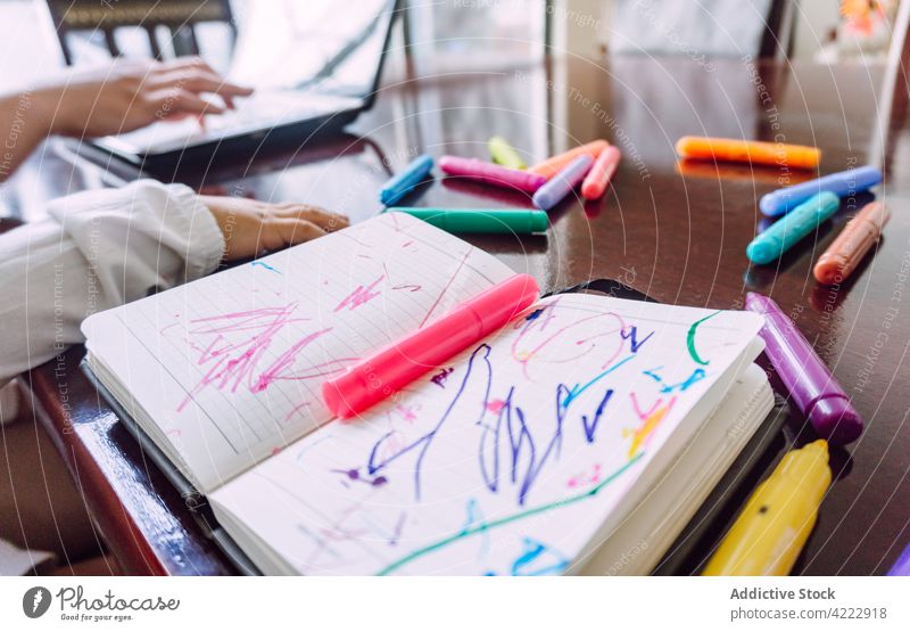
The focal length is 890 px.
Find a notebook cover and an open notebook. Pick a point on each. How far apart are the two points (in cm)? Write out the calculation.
Notebook cover: pixel (178, 482), depth ≈ 35.8 cm
Open notebook: pixel (453, 429), depth ≈ 36.1 cm
Gap in the image plane ≈ 11.3 cm
Depth gap = 36.1 - 35.8 = 0.3 cm
Straight-line distance = √(gap in the image plane² + depth gap²) = √(11.3² + 0.3²) = 11.3 cm
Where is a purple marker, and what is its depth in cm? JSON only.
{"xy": [805, 375], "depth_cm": 39.1}
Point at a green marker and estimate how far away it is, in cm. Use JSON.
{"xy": [480, 219], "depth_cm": 57.8}
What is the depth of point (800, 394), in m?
0.39
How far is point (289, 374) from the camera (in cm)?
39.3
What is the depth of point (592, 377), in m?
0.38
